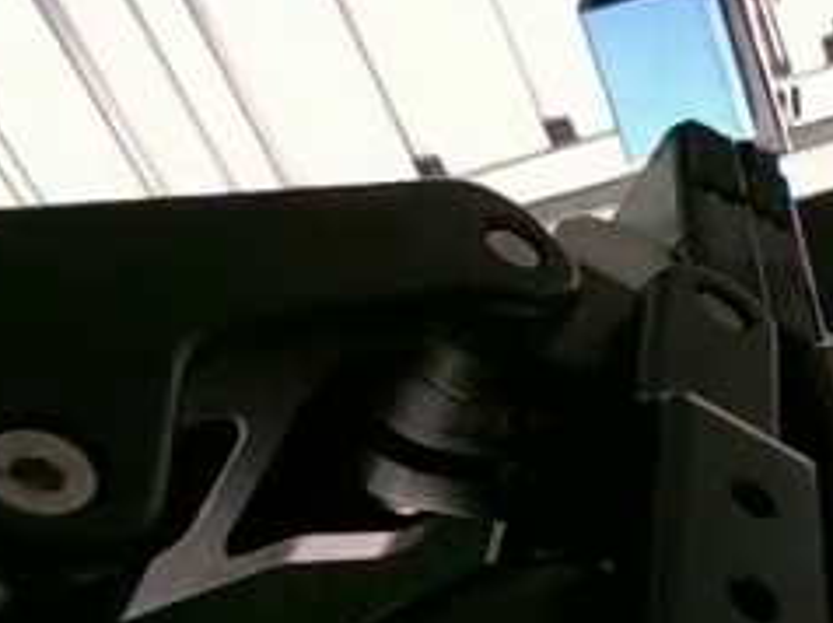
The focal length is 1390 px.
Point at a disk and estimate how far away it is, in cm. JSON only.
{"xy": [659, 54], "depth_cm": 20.3}
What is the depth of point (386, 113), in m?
0.388
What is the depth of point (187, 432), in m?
0.094
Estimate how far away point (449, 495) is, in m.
0.111
